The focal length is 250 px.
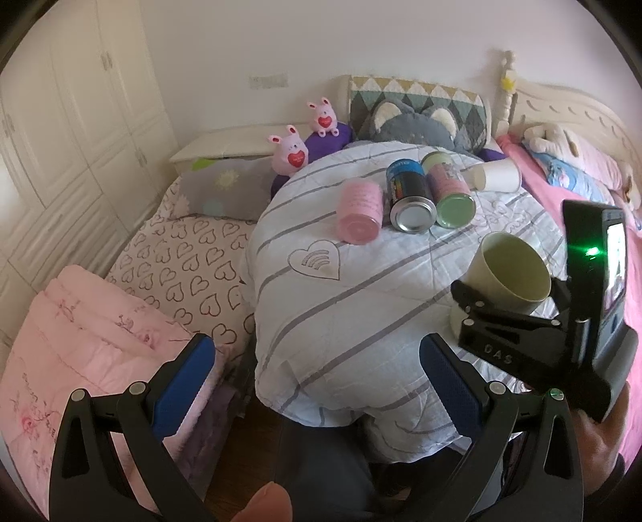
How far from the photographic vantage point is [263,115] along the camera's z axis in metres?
1.330

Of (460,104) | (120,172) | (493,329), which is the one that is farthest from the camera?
(120,172)

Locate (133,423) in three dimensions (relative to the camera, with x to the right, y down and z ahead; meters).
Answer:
(-0.054, 0.047, 0.046)

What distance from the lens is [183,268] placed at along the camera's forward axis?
35.90 inches

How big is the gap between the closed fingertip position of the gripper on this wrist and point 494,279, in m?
0.134

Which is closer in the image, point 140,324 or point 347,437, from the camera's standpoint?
point 347,437

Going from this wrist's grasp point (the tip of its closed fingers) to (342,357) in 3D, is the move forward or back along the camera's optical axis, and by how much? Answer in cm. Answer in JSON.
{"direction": "forward", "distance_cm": 9.7}

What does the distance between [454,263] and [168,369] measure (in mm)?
314

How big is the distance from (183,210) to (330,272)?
1117 millimetres

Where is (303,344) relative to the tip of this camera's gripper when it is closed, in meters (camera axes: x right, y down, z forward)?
(-0.012, 0.047, 0.115)

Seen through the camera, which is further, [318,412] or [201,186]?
[201,186]

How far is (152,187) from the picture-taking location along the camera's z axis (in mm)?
1534

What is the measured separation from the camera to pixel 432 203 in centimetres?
28.3

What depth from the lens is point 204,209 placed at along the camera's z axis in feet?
3.570

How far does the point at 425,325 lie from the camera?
23.4cm

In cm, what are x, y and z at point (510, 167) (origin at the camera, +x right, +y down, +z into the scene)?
(36.3, -18.3, 32.8)

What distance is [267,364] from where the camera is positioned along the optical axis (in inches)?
11.64

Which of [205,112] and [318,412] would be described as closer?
[318,412]

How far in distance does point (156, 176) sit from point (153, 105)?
0.583 metres

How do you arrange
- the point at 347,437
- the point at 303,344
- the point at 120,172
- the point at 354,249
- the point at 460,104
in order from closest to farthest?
1. the point at 303,344
2. the point at 354,249
3. the point at 347,437
4. the point at 460,104
5. the point at 120,172

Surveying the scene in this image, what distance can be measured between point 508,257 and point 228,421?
860 millimetres

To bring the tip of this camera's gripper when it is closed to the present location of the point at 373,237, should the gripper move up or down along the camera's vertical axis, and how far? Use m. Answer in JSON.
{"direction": "up", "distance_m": 0.069}

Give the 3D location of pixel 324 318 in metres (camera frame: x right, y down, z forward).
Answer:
(0.009, 0.055, 0.253)

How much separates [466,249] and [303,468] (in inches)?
15.98

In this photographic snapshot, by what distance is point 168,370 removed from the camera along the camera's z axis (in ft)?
0.246

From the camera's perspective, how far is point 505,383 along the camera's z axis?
0.576 ft

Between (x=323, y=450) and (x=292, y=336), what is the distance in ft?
0.760
